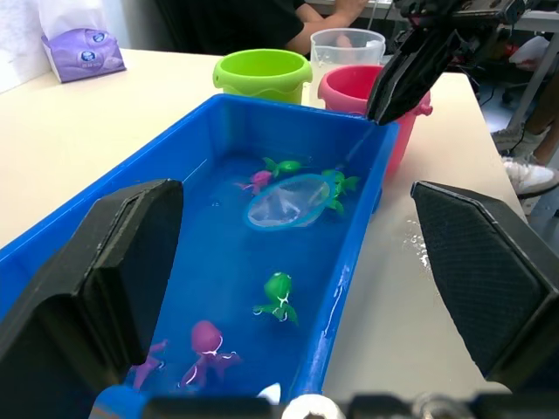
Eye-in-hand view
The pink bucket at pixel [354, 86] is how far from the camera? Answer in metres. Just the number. 0.403
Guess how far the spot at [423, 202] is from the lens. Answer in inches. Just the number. 3.7
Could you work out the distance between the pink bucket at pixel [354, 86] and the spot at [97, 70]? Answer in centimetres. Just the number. 52.2
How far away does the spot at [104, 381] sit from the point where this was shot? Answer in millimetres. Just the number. 65
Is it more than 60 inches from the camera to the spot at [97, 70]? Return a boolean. False
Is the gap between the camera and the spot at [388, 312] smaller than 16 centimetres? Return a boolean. False
